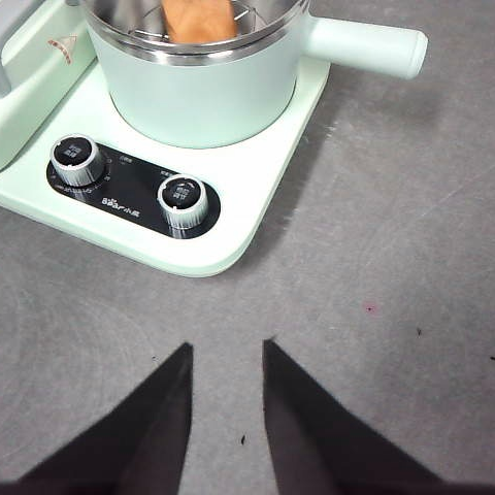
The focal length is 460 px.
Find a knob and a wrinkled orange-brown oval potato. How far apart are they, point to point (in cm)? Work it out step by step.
Knob: pixel (182, 193), depth ≈ 31.4 cm
Wrinkled orange-brown oval potato: pixel (193, 21), depth ≈ 31.4 cm
Gap across the image ≈ 11.6 cm
Depth gap = 31.4 − 31.4 = 0.0 cm
Straight-line distance = √(gap across the image² + depth gap²) = √(11.6² + 0.0²) = 11.6 cm
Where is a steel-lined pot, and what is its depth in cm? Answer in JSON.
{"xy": [209, 95], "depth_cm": 30.7}
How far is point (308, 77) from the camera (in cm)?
38.5
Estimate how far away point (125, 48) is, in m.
0.290
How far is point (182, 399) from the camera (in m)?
0.100
